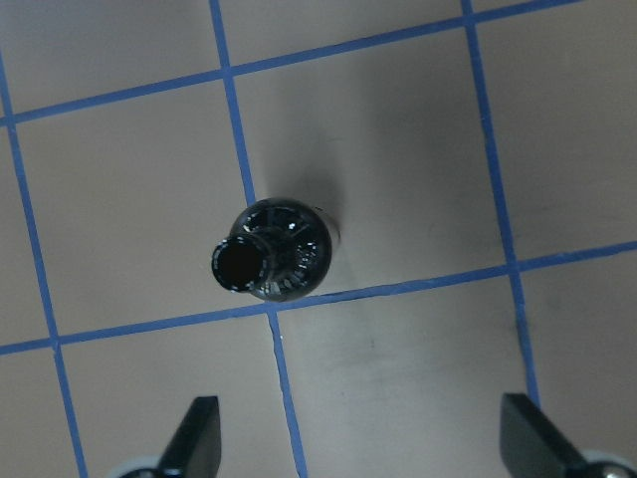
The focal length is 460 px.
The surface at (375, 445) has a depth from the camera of 46.6 centimeters.
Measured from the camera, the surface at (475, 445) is 45.7 centimeters away.
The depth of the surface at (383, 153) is 45.0 centimeters.
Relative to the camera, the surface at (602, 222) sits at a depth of 43.6 centimeters.
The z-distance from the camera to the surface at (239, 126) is 46.1 centimeters.
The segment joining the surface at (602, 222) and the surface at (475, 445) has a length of 25.0 centimeters.
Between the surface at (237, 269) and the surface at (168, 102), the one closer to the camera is the surface at (237, 269).
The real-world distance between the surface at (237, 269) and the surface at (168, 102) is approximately 31.5 centimeters.
